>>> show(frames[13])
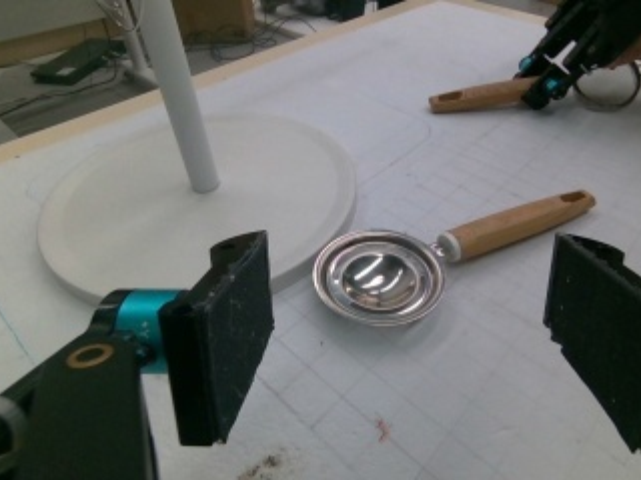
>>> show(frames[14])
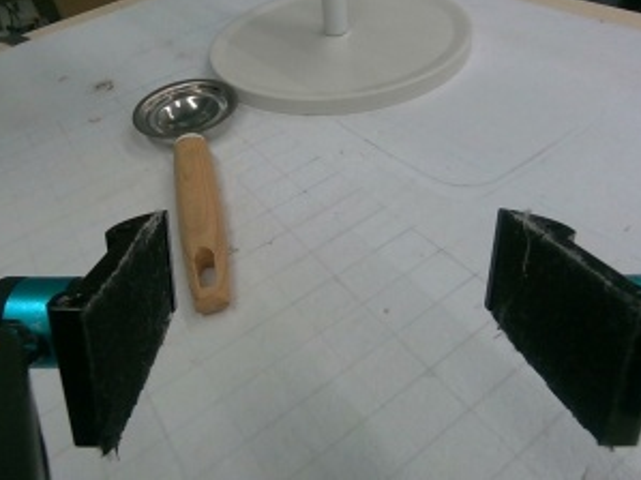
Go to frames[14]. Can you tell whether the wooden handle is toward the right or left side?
Left.

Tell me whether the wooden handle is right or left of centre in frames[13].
Right.

